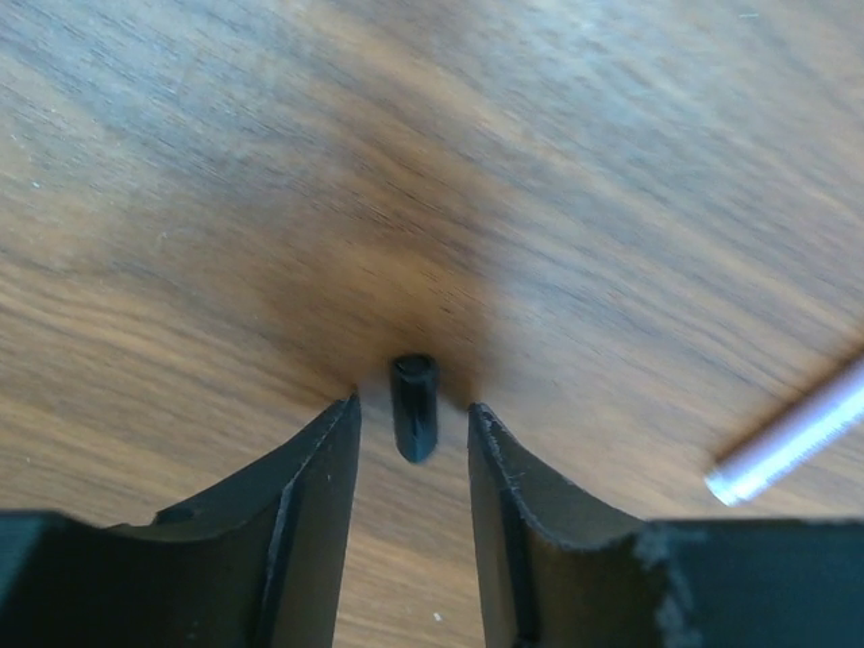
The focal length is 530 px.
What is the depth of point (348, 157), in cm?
11.6
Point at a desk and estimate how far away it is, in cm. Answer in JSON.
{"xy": [608, 162], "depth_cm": 11.9}
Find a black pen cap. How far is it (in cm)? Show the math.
Position in the image: (415, 394)
Edges: (393, 409), (436, 409)
Apparent size = 436 − 393 = 43 px
True size ≈ 1.2 cm
Depth = focal length × true size / apparent size = 530 × 1.2 / 43 = 14.8 cm
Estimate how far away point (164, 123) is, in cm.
11.0
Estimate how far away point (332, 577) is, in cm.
11.1
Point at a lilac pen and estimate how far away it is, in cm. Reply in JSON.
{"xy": [790, 447], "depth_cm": 15.8}
